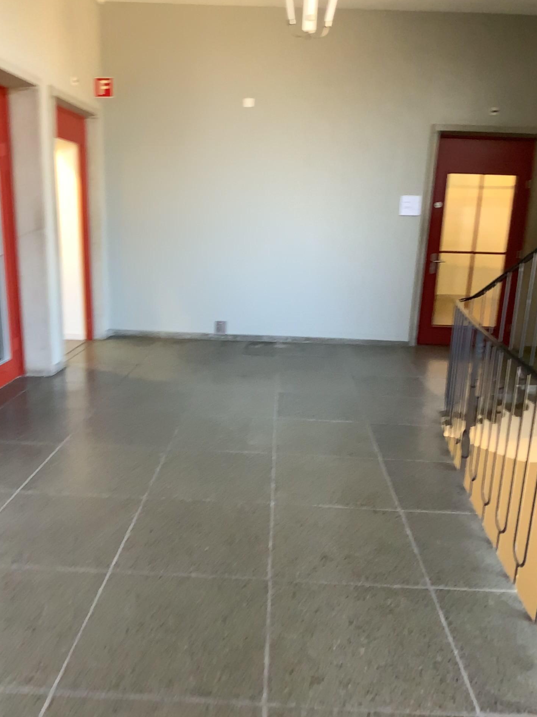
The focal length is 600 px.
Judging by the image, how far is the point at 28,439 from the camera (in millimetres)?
3865

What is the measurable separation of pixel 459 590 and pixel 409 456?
1.37 meters

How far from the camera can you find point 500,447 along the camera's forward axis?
3.15 m

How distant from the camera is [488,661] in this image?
7.03 feet

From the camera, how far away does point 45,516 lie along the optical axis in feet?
9.75

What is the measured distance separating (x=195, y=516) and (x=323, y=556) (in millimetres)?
688

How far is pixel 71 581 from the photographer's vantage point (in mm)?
2485

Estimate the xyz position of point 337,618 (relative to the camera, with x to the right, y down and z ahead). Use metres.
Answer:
(0.27, 1.00, 2.33)

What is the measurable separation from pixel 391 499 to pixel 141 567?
140 cm

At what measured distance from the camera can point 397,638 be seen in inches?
88.0

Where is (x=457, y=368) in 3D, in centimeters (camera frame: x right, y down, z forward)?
(111, 6, 354)

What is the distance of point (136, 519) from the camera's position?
2984mm

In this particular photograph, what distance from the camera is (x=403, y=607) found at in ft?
7.90

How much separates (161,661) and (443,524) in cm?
158

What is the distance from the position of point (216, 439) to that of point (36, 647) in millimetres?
2006

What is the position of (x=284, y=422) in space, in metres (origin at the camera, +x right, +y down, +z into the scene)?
(0.11, 0.46, 4.36)

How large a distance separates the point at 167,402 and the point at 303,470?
150cm

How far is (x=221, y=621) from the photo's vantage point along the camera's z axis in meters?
2.29
